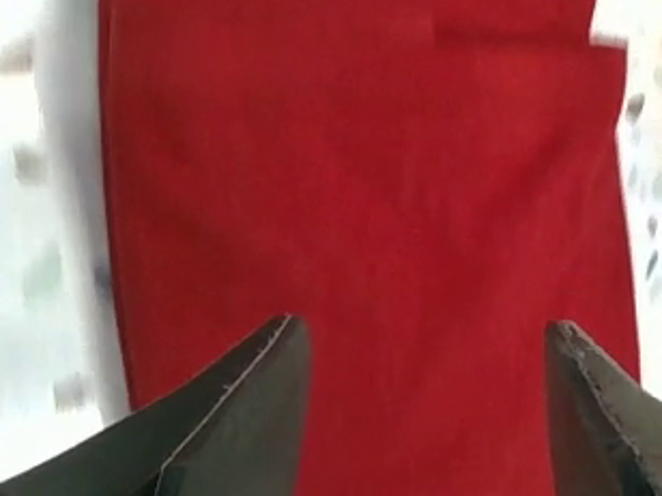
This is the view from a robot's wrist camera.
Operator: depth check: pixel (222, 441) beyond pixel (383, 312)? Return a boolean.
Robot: False
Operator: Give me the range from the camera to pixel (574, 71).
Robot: 35.7 cm
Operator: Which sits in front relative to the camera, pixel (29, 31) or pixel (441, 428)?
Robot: Pixel (29, 31)
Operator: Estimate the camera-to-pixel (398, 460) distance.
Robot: 30.7 cm
